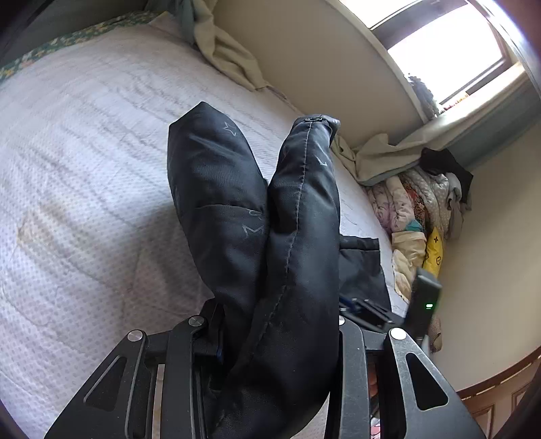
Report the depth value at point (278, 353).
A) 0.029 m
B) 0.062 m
B)
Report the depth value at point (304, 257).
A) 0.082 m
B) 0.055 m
A)
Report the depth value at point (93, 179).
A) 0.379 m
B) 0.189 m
B)
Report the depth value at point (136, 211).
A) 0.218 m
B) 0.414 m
A)
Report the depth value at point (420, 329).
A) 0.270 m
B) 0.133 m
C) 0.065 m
B)
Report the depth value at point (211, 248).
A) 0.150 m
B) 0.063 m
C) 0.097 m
C)
